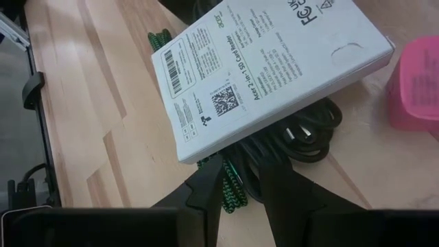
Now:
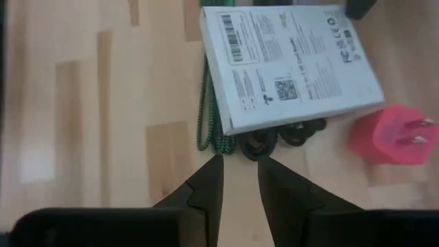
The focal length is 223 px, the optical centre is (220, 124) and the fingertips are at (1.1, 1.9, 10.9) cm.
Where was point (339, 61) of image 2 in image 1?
[297, 27]
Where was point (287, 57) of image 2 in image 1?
[225, 61]
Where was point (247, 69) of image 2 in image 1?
[185, 96]
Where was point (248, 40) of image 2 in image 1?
[186, 65]
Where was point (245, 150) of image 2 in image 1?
[252, 190]
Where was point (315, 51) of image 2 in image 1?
[259, 34]
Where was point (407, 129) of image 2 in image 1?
out of view
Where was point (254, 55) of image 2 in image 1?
[190, 78]
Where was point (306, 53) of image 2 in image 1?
[246, 44]
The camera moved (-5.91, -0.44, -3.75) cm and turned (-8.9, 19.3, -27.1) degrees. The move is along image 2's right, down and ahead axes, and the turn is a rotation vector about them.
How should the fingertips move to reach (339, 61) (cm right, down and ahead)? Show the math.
Match in image 1: (297, 27)
Lens distortion: small
With the camera's turn undone = (297, 27) rotated by (8.9, -19.3, 27.1) degrees = (266, 24)
Disparity in x = 266 - 339 = -73 px
Pixels from centre = 266 - 220 = 46 px
Depth = (focal length * move right - pixels from centre * move ahead) / disparity = (223 * (-5.91) - 46 * (-3.75)) / (-73) = (-1317.93 - (-172.5)) / (-73) = -1145.43 / (-73) = 15.7 cm
Right of the camera = (x - centre x) * depth / focal length = (339 - 220) * 15.7 / 223 = 8.4 cm
Down from the camera = (y - centre y) * depth / focal length = (61 - 124) * 15.7 / 223 = -4.4 cm
From the fingertips = (right, down, depth) - fingertips = (8.4, -4.4, 15.7) - (1.1, 1.9, 10.9) = (7.3, -6.3, 4.8) cm
Would the fingertips close on that exact spot? no
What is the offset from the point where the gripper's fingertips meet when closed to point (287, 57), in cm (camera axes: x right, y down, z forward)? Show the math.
Match in image 1: (225, 61)
Lens distortion: small
With the camera's turn undone = (225, 61) rotated by (8.9, -19.3, 27.1) degrees = (189, 12)
Disparity in x = 189 - 287 = -98 px
Pixels from centre = 189 - 220 = -31 px
Depth = (focal length * move right - pixels from centre * move ahead) / disparity = (223 * (-5.91) - (-31) * (-3.75)) / (-98) = (-1317.93 - 116.25) / (-98) = -1434.18 / (-98) = 14.6 cm
Right of the camera = (x - centre x) * depth / focal length = (287 - 220) * 14.6 / 223 = 4.4 cm
Down from the camera = (y - centre y) * depth / focal length = (57 - 124) * 14.6 / 223 = -4.4 cm
From the fingertips = (right, down, depth) - fingertips = (4.4, -4.4, 14.6) - (1.1, 1.9, 10.9) = (3.3, -6.3, 3.7) cm
Would the fingertips close on that exact spot? no
